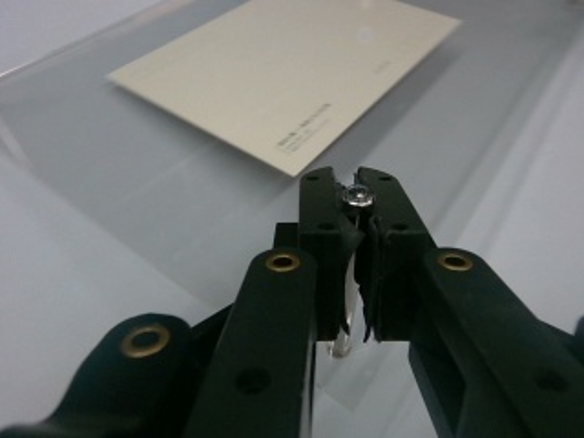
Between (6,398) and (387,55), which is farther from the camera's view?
(387,55)

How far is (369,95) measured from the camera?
0.237 meters

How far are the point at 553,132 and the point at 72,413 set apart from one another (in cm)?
26.8

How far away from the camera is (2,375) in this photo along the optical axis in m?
0.140

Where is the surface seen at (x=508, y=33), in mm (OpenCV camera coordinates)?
(167, -143, 293)

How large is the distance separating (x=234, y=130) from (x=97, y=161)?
68mm

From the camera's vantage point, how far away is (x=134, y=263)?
16.6 centimetres

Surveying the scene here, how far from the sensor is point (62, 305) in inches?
6.10

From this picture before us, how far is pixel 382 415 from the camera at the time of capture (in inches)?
5.33

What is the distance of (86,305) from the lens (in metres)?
0.155

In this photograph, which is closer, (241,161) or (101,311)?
(101,311)

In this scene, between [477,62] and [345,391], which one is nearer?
[345,391]

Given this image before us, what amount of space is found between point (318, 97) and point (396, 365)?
0.156 metres

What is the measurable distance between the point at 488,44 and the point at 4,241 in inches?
12.48

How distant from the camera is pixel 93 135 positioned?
8.17 inches

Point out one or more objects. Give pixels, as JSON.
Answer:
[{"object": "small screw", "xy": [356, 196]}]

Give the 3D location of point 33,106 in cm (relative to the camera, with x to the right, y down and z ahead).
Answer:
(-13.6, -5.9, 21.8)

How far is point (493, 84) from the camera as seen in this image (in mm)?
252
